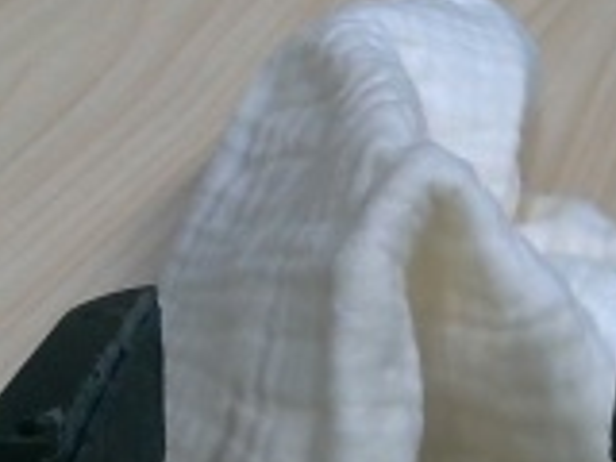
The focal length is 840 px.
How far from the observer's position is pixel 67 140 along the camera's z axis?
0.814ft

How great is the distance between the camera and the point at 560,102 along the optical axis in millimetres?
282

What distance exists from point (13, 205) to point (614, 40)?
0.21 meters

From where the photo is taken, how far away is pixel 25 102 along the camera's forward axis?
0.26m

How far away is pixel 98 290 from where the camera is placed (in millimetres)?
218

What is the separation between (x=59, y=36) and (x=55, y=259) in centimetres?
8.8

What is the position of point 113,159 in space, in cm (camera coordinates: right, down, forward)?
(-5.6, -2.0, 24.5)

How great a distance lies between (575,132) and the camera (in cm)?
27.4

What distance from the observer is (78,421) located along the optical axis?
0.235 ft

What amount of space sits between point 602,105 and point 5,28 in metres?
0.20

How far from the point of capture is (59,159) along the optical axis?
24.3 centimetres

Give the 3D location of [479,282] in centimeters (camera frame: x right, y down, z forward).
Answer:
(2.7, 0.8, 13.3)

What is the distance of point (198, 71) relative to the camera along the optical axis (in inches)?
10.71

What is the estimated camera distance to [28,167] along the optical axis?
241 millimetres

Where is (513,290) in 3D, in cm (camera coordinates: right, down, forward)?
(3.2, 1.0, 13.1)
